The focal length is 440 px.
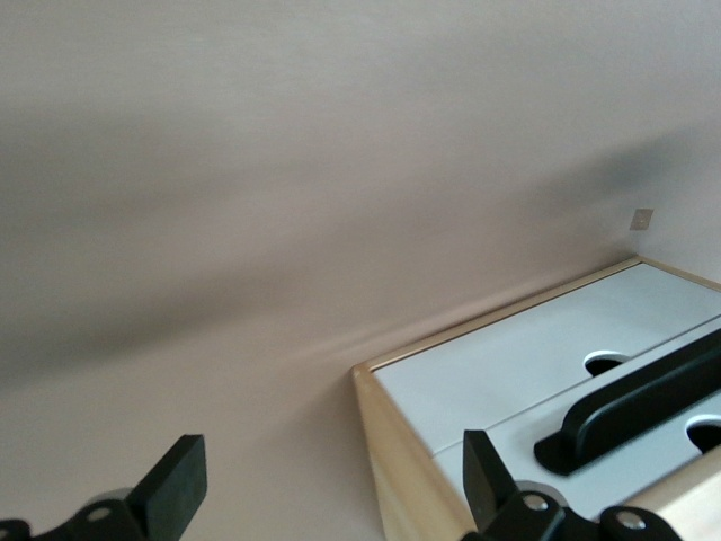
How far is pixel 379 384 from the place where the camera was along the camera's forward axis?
35.0 cm

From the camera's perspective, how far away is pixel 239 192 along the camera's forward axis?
0.284 metres

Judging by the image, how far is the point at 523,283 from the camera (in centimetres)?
42.1

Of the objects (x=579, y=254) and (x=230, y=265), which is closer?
(x=230, y=265)

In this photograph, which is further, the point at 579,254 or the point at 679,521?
the point at 579,254

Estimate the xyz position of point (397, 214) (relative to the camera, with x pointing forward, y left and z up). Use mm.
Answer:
(337, -25, 47)

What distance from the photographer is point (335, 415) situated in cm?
38.6

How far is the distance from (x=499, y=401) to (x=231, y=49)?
29.1 centimetres

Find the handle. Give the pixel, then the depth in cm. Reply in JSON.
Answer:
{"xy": [642, 396], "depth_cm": 26.9}

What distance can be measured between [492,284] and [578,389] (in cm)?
12.2

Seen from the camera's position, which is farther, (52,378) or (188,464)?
(52,378)

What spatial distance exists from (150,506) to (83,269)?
0.652 ft

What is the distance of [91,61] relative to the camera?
22.9 centimetres

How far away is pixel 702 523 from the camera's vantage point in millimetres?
259

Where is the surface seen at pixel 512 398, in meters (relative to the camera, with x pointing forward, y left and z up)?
(0.316, -0.107, -0.089)

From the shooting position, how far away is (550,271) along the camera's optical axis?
43.0cm

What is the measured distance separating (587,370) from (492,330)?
8.3 cm

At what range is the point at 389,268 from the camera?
0.352 m
